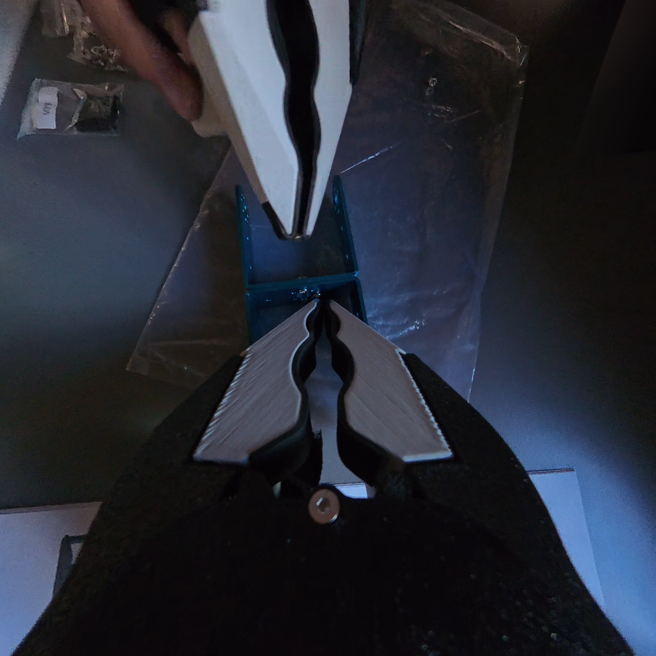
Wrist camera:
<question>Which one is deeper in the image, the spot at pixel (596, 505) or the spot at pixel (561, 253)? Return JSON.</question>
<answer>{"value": "spot at pixel (561, 253)"}</answer>
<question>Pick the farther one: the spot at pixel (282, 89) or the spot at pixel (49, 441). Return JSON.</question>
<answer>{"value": "spot at pixel (49, 441)"}</answer>
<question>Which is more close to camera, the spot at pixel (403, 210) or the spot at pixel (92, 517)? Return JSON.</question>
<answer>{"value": "spot at pixel (92, 517)"}</answer>
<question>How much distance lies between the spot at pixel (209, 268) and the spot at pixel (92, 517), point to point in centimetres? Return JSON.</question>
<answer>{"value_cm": 13.4}</answer>
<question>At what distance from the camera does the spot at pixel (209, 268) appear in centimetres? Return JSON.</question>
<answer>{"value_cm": 15.9}</answer>
